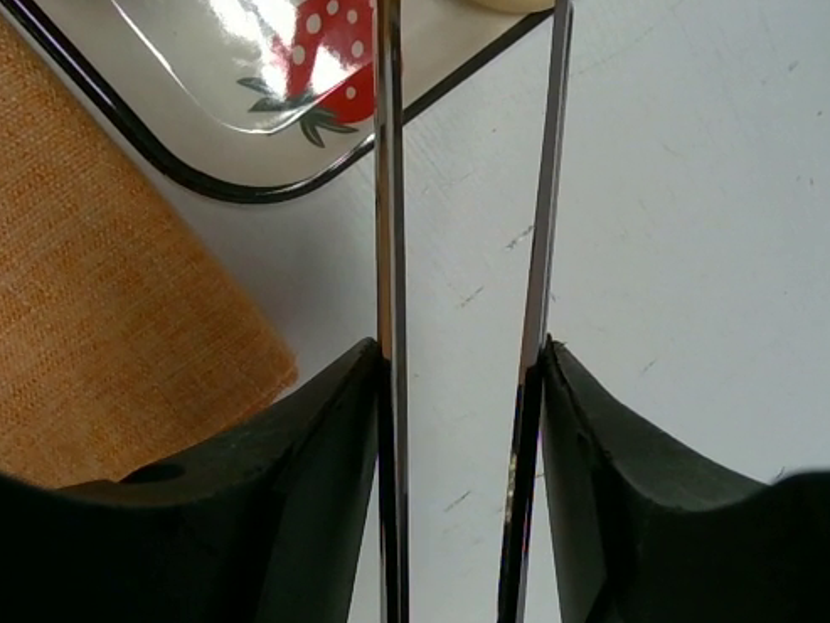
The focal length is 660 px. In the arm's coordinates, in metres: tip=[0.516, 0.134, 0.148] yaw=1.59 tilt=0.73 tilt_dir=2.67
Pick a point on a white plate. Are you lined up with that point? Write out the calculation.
White plate: at (182, 34)
Where the gripper would land if lowered vertically: (347, 244)
Error right in the image ≈ -0.054 m
Error up in the image ≈ 0.077 m
Image right, in the arm's axes = (cos(yaw), sin(yaw)) = (cos(1.59), sin(1.59)) = (-0.019, 1.000)
Image up, in the arm's axes = (-sin(yaw), cos(yaw)) = (-1.000, -0.019)
Move = error right × image right + error up × image up = -0.054 × (-0.019, 1.000) + 0.077 × (-1.000, -0.019) = (-0.076, -0.055) m
Target = tip + move = (0.516, 0.134) + (-0.076, -0.055) = (0.440, 0.079) m
Length of the move = √((-0.076)² + (-0.055)²) = 0.094 m
Lined up (within 0.02 m)? 0.094 ≥ 0.02, so no
